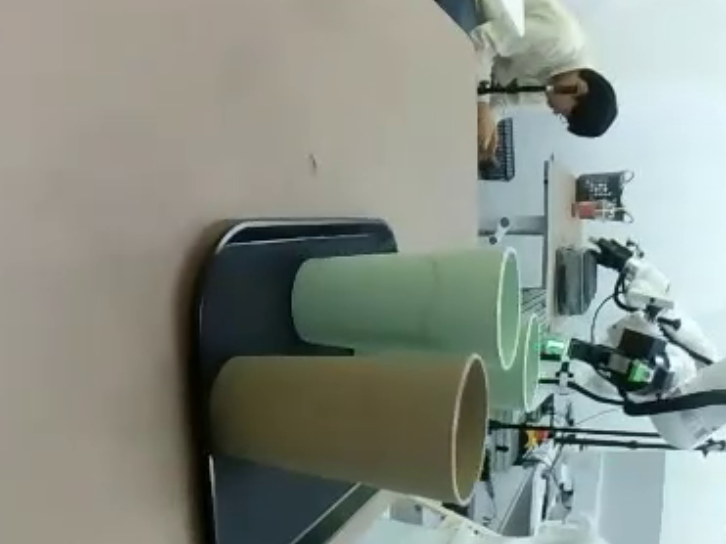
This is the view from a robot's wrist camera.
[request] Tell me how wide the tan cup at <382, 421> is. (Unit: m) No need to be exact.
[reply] 0.07 m, roughly.
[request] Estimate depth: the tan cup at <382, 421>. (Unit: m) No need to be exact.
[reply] 0.38 m.
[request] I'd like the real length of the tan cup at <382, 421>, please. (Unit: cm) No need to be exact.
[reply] Probably 17 cm.
